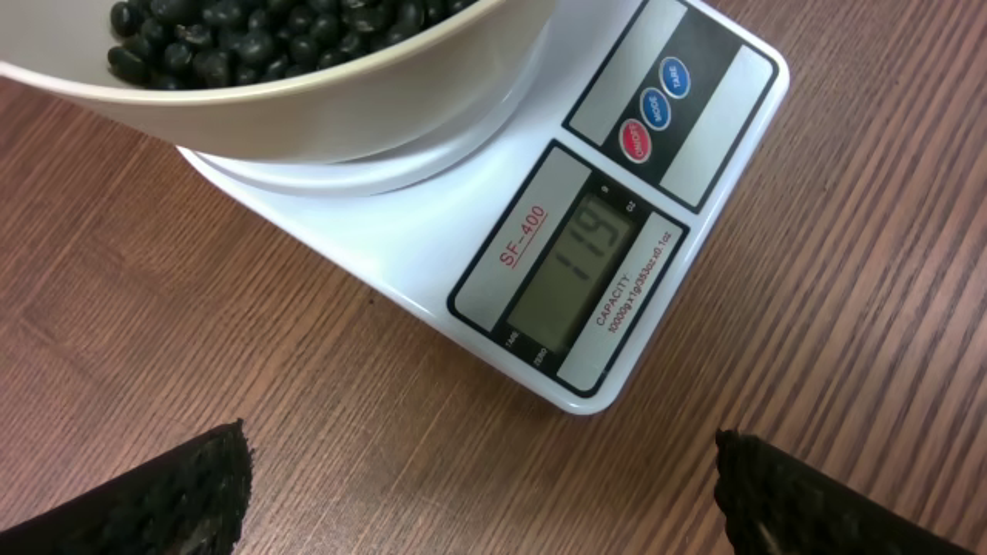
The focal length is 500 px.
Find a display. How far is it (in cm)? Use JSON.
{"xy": [577, 264], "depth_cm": 16.4}
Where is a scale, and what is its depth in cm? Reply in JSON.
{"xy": [522, 225], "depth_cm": 16.3}
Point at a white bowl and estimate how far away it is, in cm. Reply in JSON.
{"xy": [344, 113], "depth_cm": 9.6}
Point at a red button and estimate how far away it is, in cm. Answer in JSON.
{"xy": [636, 139], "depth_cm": 17.2}
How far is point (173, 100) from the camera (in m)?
0.08
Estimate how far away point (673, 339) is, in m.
0.18
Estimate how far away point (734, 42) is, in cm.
18.0
